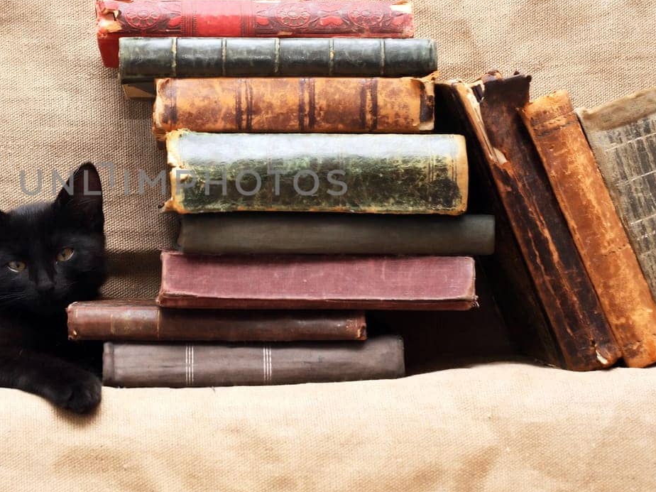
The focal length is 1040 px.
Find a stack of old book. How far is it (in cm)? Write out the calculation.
Pixel: (286, 190)
Opposite edges: (275, 381), (299, 3)
Apparent span = √((299 − 275)² + (381 − 3)²) = 379 px
Physical span ≈ 24.2 cm
Depth = focal length × physical span / apparent span = 1040 × 24.2 / 379 = 66.4 cm
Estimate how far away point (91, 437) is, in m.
0.61
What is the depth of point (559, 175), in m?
0.67
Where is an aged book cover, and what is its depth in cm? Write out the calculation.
Pixel: (268, 57)
Opposite edges: (118, 62), (436, 55)
Apparent span = √((436 − 118)² + (62 − 55)²) = 318 px
Physical span ≈ 20.8 cm
Depth = focal length × physical span / apparent span = 1040 × 20.8 / 318 = 68.0 cm
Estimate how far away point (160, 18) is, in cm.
70.5
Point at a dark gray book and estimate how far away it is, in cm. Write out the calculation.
Pixel: (337, 234)
Opposite edges: (180, 234), (491, 234)
Apparent span = 491 − 180 = 311 px
Physical span ≈ 19.8 cm
Depth = focal length × physical span / apparent span = 1040 × 19.8 / 311 = 66.2 cm
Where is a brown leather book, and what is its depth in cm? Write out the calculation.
Pixel: (316, 282)
Opposite edges: (162, 280), (473, 285)
Apparent span = √((473 − 162)² + (285 − 280)²) = 311 px
Physical span ≈ 19.6 cm
Depth = focal length × physical span / apparent span = 1040 × 19.6 / 311 = 65.5 cm
